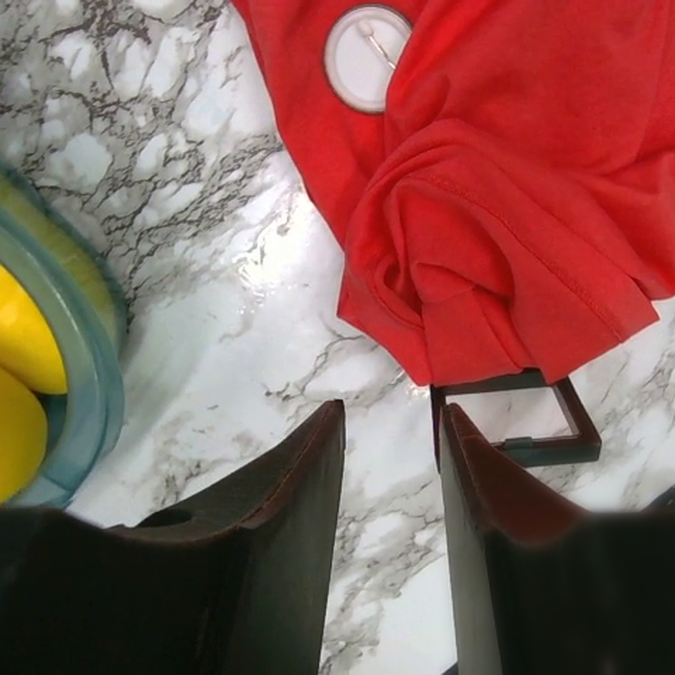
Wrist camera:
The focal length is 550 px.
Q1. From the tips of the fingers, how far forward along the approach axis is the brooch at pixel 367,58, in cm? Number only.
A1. 16.4

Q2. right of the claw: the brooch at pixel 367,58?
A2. no

